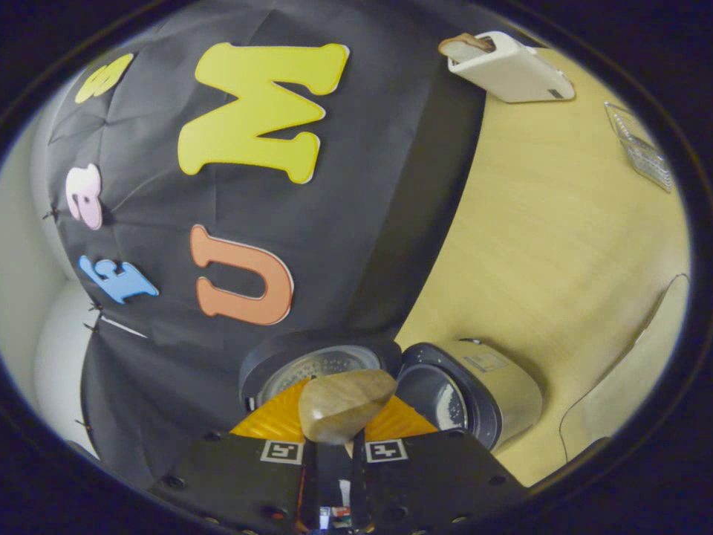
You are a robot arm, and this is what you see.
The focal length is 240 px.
the point at (429, 216) vs the point at (454, 157) nearer camera: point at (454, 157)
depth at the point at (474, 148) (centimetres): 47.8
Euclidean distance the point at (454, 157) to the point at (429, 216) (centimetres): 17.6
lens-to-point at (338, 143) distance (centimetres): 42.3
camera-to-point at (191, 156) distance (centimetres): 37.2
point-to-point distance the point at (426, 435)–the point at (308, 264) (centimetres): 54.3
viewer distance to the point at (308, 264) (centimetres): 58.3
